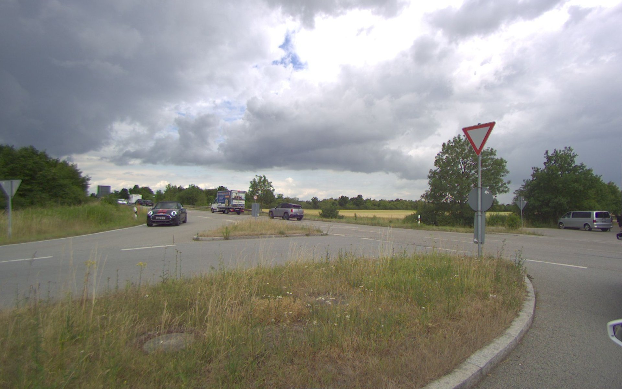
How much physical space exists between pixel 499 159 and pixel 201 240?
93.8 feet

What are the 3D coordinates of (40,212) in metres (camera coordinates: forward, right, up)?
(17.13, -14.66, -0.81)

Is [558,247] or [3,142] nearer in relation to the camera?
[558,247]

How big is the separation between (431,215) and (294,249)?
84.9ft

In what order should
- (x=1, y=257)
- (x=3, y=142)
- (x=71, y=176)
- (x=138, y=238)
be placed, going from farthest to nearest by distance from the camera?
(x=71, y=176), (x=3, y=142), (x=138, y=238), (x=1, y=257)

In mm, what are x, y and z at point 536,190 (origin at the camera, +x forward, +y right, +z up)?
(38636, 26999, 692)

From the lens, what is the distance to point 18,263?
7.07 meters

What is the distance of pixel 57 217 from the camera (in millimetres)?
17217

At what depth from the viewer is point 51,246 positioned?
973 cm

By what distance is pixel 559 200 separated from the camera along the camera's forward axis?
118 ft

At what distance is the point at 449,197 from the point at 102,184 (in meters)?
58.8

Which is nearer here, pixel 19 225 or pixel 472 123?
pixel 472 123

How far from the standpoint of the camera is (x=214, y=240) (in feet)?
36.3

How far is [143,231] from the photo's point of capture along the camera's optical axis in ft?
46.5

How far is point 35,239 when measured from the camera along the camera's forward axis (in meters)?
11.8

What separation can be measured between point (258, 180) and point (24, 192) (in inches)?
1266

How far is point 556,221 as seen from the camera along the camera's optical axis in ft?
118

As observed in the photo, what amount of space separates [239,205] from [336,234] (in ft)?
98.3

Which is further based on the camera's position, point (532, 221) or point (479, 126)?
point (532, 221)

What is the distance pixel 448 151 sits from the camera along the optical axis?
3137 centimetres

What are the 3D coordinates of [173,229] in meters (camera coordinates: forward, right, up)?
(14.82, -6.48, -1.48)

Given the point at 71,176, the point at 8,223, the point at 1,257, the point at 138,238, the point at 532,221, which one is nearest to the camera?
the point at 1,257

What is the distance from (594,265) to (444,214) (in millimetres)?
23466
